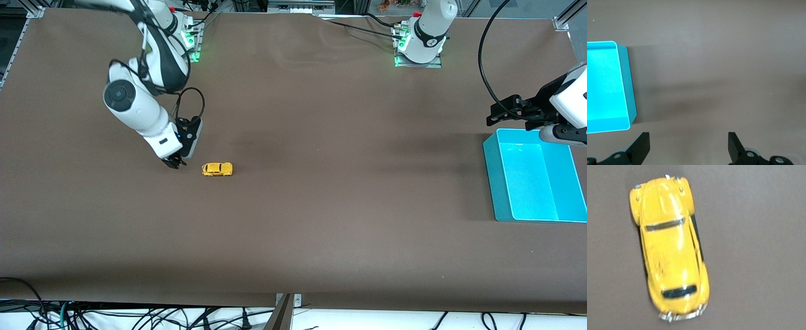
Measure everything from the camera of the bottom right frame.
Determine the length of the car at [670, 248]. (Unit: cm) ~10.5cm.
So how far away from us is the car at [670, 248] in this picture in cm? ~23.7cm.
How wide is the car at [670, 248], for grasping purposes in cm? ~4.2cm.
